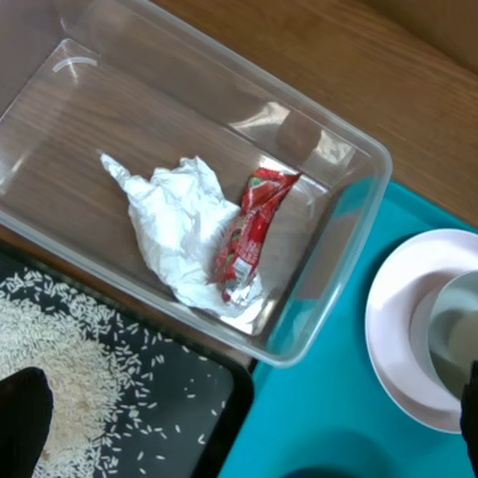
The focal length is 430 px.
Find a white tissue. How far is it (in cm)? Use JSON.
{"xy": [182, 213], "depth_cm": 34.6}
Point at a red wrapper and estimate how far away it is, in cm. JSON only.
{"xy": [271, 183], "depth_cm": 39.6}
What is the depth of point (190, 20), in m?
0.43
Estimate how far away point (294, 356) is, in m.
0.29
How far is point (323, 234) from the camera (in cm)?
39.7
